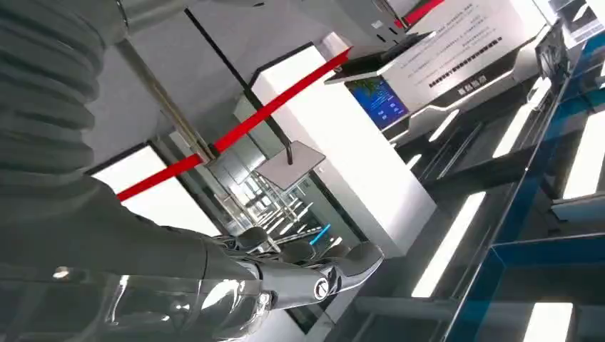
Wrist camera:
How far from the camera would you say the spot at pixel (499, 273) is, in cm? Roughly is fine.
about 214cm
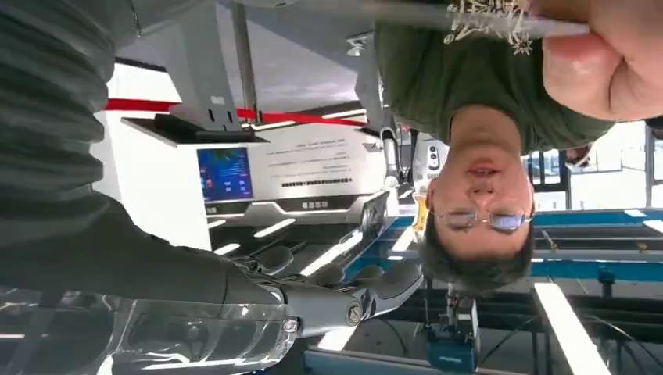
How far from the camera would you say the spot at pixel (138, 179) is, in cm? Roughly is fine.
about 301cm
